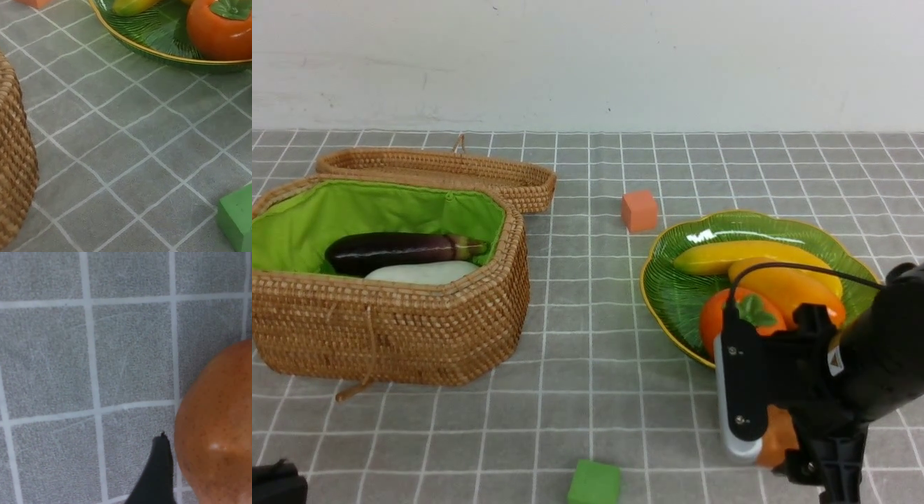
<question>Which one's further back, the spot at (55, 109) or the spot at (248, 211)?</question>
<answer>The spot at (55, 109)</answer>
<question>dist the spot at (167, 208) to the persimmon at pixel (230, 26) (meters)?</question>
<answer>Roughly 0.177 metres</answer>
<question>What distance separates the persimmon at pixel (230, 26) from the camera (meters)?</question>
<answer>Roughly 0.504 metres</answer>
<question>Between the spot at (234, 77) and the spot at (169, 250), what's the distance (meters)?</question>
<answer>Roughly 0.195 metres</answer>
<question>Q: distance between the spot at (88, 45) and the spot at (242, 40) (meters)?</question>
<answer>Roughly 0.162 metres</answer>
